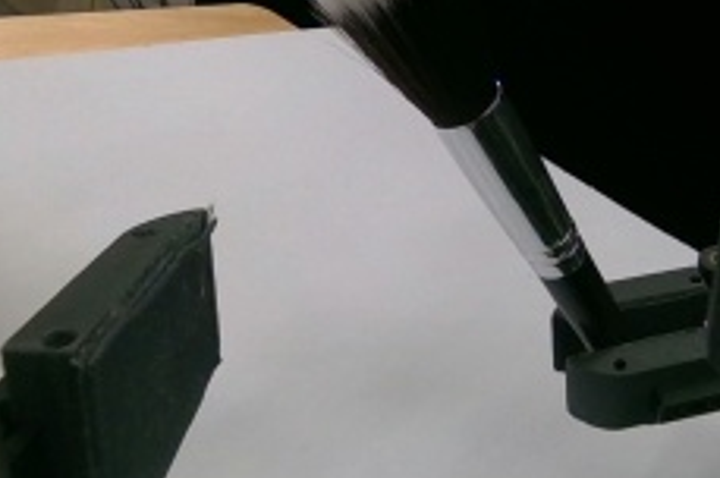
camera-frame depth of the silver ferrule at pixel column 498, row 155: 12.1 centimetres
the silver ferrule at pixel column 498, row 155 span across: 1.2 centimetres
